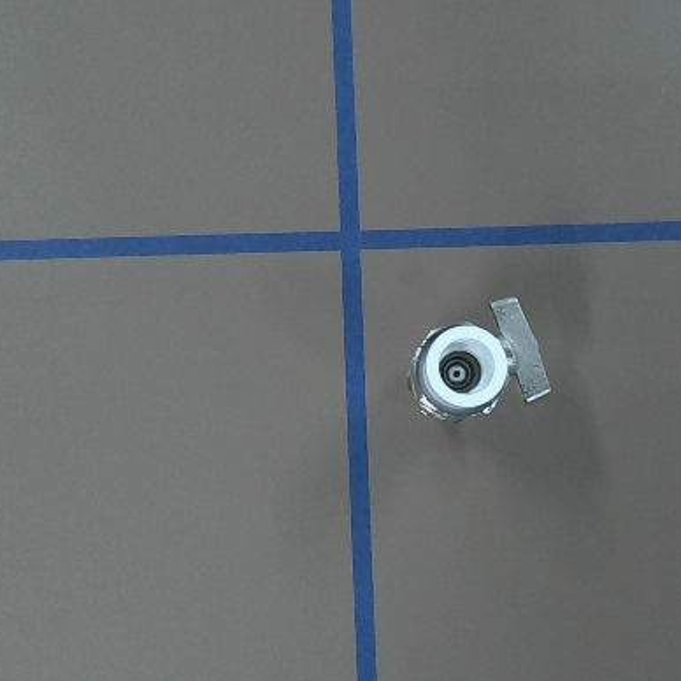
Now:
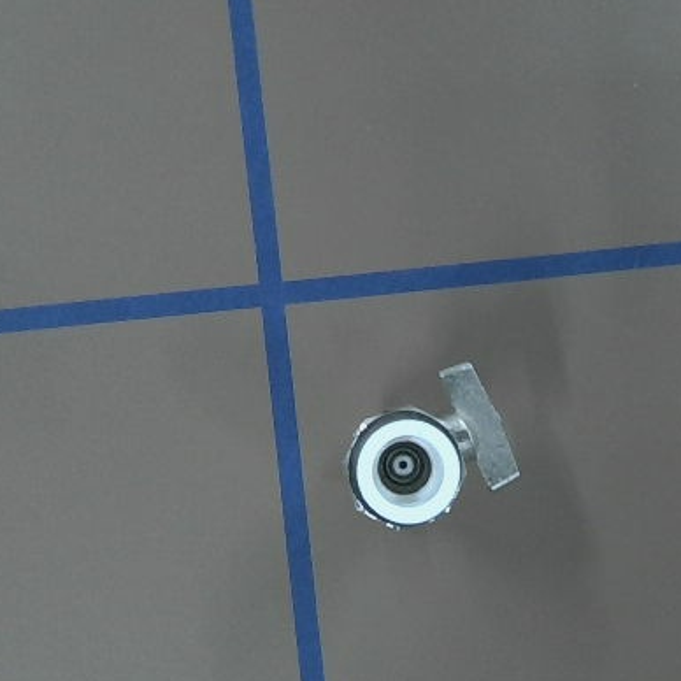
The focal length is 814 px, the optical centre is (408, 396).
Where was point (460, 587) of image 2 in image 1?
[490, 494]
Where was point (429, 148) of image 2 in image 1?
[488, 129]
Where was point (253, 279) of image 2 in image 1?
[336, 227]
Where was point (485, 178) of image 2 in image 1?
[533, 157]
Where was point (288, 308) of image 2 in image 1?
[363, 252]
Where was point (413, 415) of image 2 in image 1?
[471, 325]
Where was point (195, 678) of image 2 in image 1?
[265, 554]
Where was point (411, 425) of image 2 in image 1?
[471, 330]
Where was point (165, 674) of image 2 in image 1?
[241, 549]
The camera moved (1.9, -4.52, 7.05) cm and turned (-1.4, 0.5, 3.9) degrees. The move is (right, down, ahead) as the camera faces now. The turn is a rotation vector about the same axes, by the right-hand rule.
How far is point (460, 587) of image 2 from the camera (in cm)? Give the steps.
Same point in image 1: (490, 494)
Lens distortion: small
Without the rotation = (490, 494) rotated by (1.4, -0.5, -3.9) degrees = (488, 468)
Parallax in y = 468 − 587 = -119 px
Pixels from centre = 468 − 396 = 72 px
Depth = (focal length × move down − pixels from centre × move ahead) / parallax = (814 × (-4.52) − 72 × 7.05) / (-119) = (-3679.28 − 507.6) / (-119) = -4186.88 / (-119) = 35.2 cm
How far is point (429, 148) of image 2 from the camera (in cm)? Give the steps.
Same point in image 1: (488, 129)
Lens distortion: small
Without the rotation = (488, 129) rotated by (1.4, -0.5, -3.9) degrees = (462, 102)
Parallax in y = 102 − 148 = -46 px
Pixels from centre = 102 − 396 = -294 px
Depth = (focal length × move down − pixels from centre × move ahead) / parallax = (814 × (-4.52) − (-294) × 7.05) / (-46) = (-3679.28 − (-2072.7)) / (-46) = -1606.58 / (-46) = 34.9 cm
